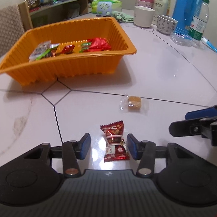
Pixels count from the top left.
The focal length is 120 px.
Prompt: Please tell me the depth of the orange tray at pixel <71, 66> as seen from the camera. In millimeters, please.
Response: 207mm

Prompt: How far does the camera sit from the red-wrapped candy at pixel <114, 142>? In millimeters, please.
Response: 152mm

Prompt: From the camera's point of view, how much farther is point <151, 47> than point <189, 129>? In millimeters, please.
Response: 212mm

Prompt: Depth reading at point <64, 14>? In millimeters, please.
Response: 1047mm

